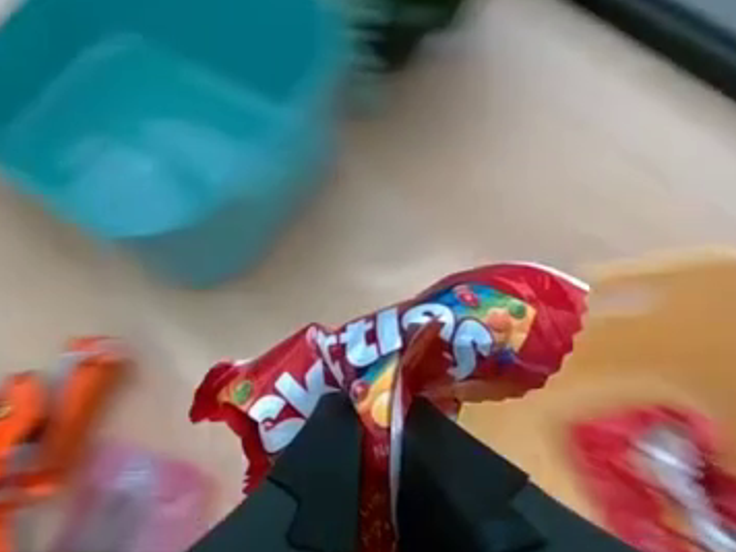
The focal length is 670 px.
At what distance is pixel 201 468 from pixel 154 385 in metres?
0.05

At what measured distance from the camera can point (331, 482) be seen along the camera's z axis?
7.2cm

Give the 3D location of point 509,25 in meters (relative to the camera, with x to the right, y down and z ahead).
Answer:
(0.080, -0.143, 0.398)

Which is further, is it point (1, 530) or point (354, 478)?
point (1, 530)

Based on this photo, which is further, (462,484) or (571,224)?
(571,224)

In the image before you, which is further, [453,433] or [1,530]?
[1,530]

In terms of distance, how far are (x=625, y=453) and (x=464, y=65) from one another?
228mm

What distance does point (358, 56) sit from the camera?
1.118ft

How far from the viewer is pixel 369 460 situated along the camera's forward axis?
89 mm

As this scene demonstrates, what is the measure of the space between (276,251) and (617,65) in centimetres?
21.2

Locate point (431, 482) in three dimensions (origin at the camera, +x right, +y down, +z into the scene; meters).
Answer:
(0.007, 0.024, 0.076)

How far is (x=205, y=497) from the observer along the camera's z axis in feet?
0.92

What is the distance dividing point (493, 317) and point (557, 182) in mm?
258

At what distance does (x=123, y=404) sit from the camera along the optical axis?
0.30 m

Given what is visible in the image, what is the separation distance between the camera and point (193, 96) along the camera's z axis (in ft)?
1.26

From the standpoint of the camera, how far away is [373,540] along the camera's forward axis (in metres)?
0.09

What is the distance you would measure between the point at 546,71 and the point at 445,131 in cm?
6.8

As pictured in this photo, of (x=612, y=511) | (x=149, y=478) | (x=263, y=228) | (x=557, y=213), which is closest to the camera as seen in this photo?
(x=612, y=511)

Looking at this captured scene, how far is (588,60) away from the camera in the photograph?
382mm

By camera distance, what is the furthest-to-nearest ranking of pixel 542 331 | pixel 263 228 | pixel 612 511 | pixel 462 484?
pixel 263 228
pixel 612 511
pixel 542 331
pixel 462 484

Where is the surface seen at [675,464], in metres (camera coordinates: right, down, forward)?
(0.114, 0.071, 0.257)

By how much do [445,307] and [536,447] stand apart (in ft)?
0.65

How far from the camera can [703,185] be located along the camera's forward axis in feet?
1.12
